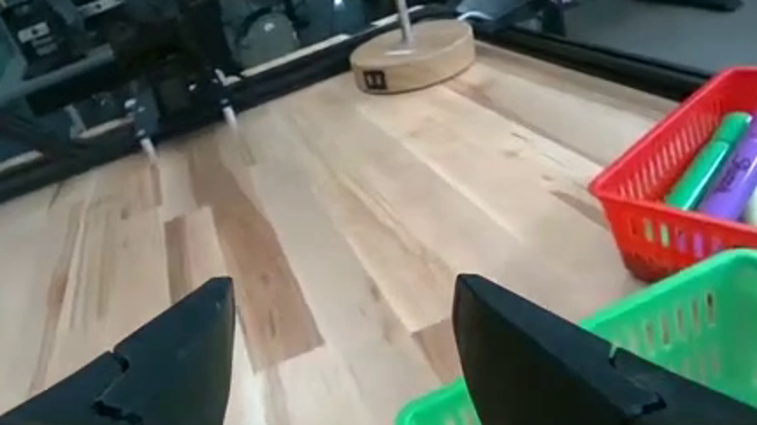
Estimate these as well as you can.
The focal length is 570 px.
Question: Closer to the jaws, the green tray at x=736, y=324 or is it the green marker at x=691, y=188?
Answer: The green tray.

Question: Is the purple marker at x=736, y=181 on the left or right of the gripper as seen in the photo?
Answer: Right.

Question: how much further does the gripper need to advance to be level with the purple marker at x=736, y=181
Answer: Approx. 0.172 m.

Question: What is the fingertip distance to the red tray at x=666, y=237?
Answer: Approx. 0.219 m.

